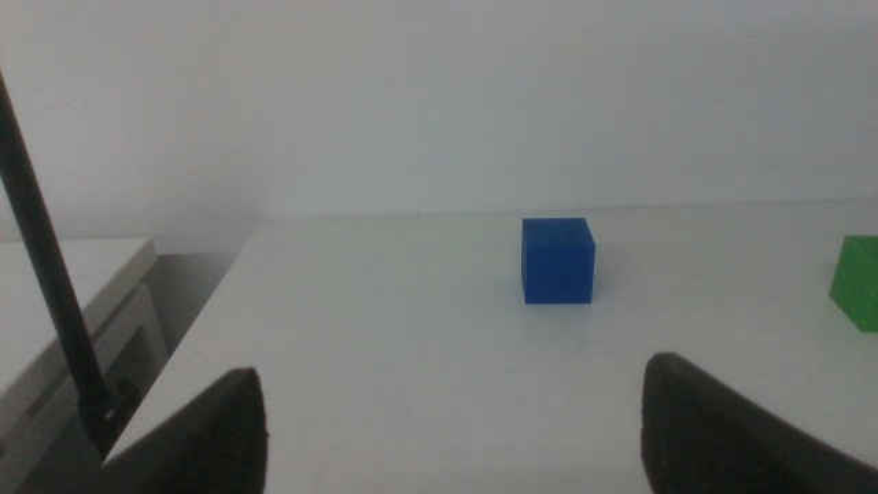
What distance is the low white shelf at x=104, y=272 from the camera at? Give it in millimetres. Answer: 579 millimetres
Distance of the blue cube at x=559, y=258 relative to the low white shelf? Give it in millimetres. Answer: 417 millimetres
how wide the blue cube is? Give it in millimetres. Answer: 54 millimetres
